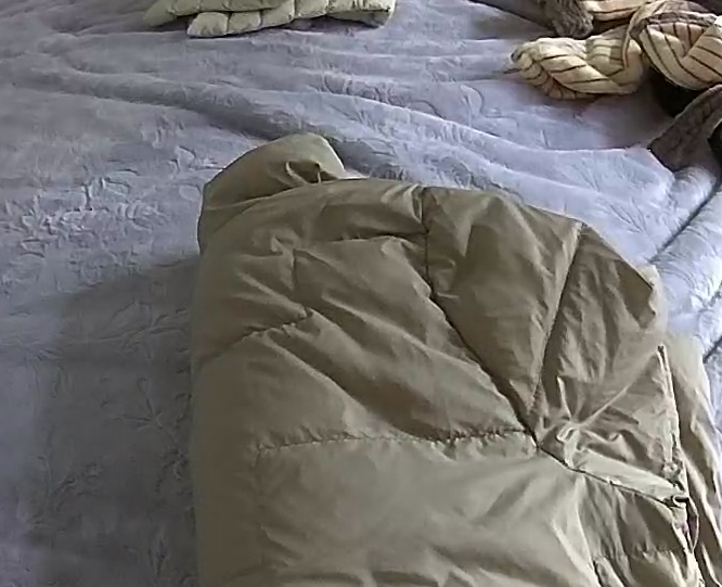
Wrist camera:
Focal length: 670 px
Looking at the point at (214,449) and the point at (189,115), the camera sits closer to the point at (214,449).
Looking at the point at (128,112) and the point at (399,218), the camera sits closer to the point at (399,218).
Looking at the point at (261,92) and the point at (490,219), the camera sits closer to the point at (490,219).
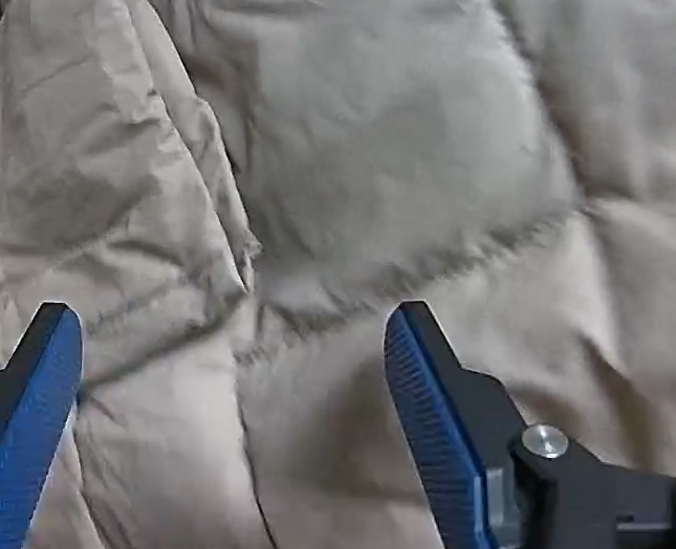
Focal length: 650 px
Looking at the point at (267,328) and the point at (570,511), the camera sits closer to the point at (570,511).
Looking at the point at (508,328) and the point at (247,250), the camera sits closer to the point at (508,328).
Looking at the point at (415,24) and the point at (249,107), the camera sits closer to the point at (415,24).
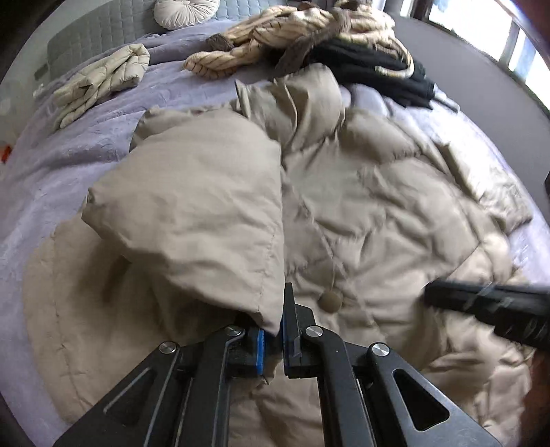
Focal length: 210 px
Looking at the point at (372,313) and the point at (277,91), the camera sits closer to the point at (372,313).
Looking at the point at (334,217) and the point at (135,115), the camera sits closer to the point at (334,217).
Looking at the point at (120,145) and the point at (403,305), the camera sits closer to the point at (403,305).
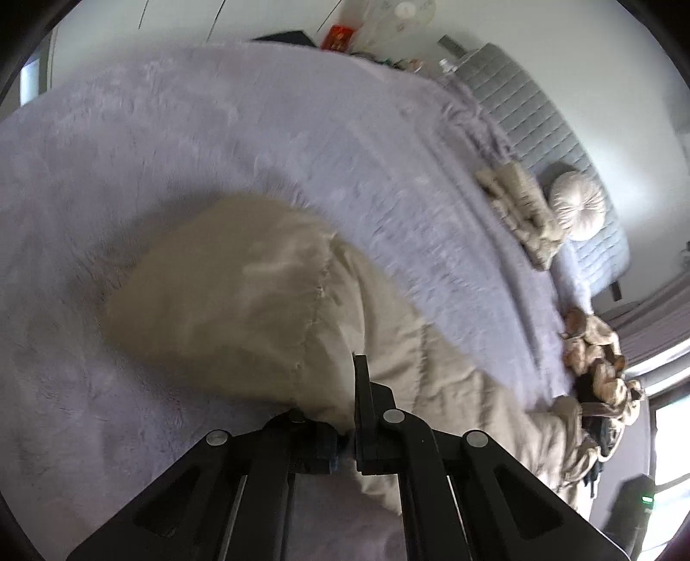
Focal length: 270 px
Looking at the point at (544,341) and the point at (154,392), the camera sits closer to the point at (154,392).
Looking at the point at (215,165) and the point at (492,279), the camera sits closer to the point at (215,165).
Looking at the point at (231,267) and the point at (425,233), the camera sits closer to the point at (231,267).
